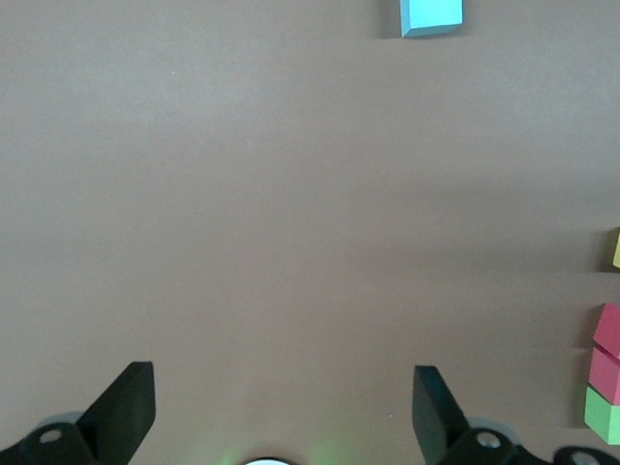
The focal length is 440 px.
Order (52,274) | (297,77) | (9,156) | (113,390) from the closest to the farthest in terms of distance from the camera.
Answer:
(113,390) → (297,77) → (9,156) → (52,274)

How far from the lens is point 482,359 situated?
0.678 m

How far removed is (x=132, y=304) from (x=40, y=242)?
0.163 meters

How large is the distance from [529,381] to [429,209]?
12.61 inches

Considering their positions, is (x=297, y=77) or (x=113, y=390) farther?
(x=297, y=77)

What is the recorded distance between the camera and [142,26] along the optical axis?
581mm

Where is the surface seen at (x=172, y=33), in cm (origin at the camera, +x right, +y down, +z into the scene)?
(-18.4, -26.7, 58.1)

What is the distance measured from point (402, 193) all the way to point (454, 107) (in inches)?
5.35

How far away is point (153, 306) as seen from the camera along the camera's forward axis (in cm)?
67.5

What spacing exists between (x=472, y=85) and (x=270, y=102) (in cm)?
27.4

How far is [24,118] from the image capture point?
0.615 metres

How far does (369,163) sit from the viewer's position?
0.613 m

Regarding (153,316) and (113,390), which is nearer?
(113,390)

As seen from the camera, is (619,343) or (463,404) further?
(463,404)

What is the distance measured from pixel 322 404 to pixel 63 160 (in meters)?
0.536

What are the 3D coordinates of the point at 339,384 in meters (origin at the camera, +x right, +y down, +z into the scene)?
(0.046, 0.239, 0.696)

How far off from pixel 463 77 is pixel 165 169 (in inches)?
16.93

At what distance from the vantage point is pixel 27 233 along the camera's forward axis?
0.655 meters

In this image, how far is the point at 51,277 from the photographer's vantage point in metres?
0.670

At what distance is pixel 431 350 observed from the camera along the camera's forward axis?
0.677 meters

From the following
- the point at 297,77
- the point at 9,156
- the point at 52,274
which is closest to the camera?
the point at 297,77

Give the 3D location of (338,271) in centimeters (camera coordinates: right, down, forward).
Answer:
(4.2, 5.7, 65.2)

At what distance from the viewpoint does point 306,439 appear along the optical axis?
0.721m
